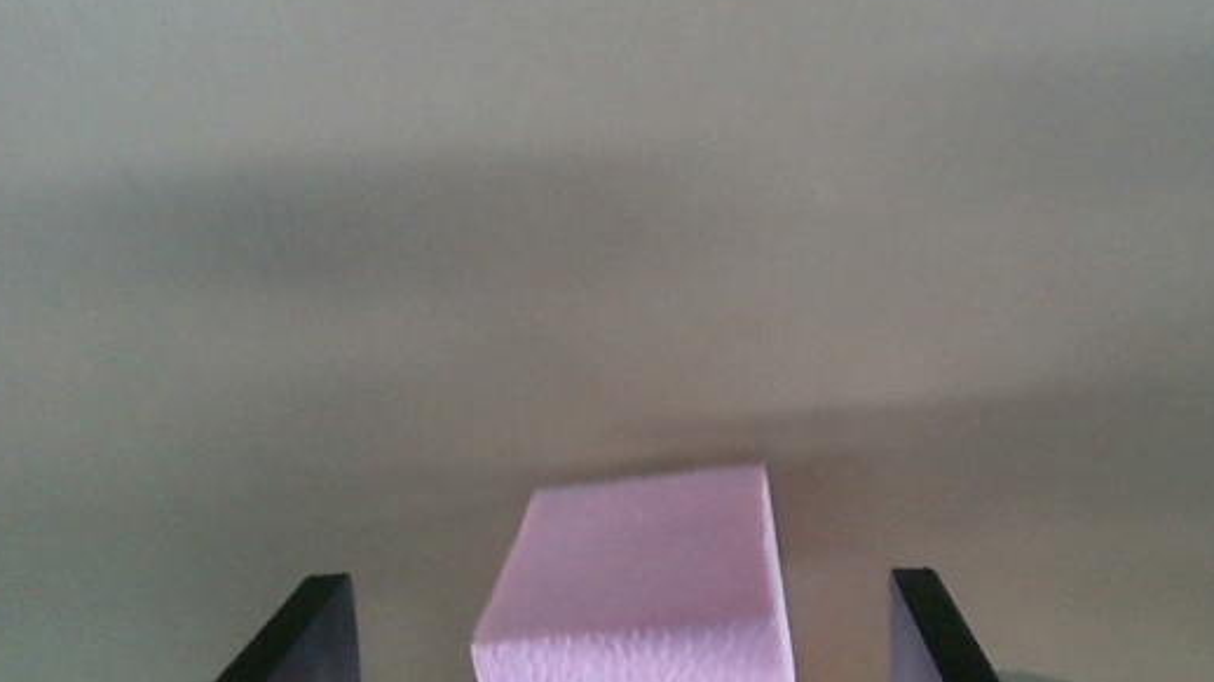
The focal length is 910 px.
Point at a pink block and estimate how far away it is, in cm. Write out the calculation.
Position in the image: (629, 648)
Opposite edges: (478, 677), (789, 635)
Span in pixels = √((789 - 478)² + (677 - 635)²) = 314 px
True span ≈ 5.9 cm
Depth = focal length · true span / span in pixels = 910 · 5.9 / 314 = 17.1 cm
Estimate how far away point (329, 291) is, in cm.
21.8
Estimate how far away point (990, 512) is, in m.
0.227
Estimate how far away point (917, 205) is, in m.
0.205
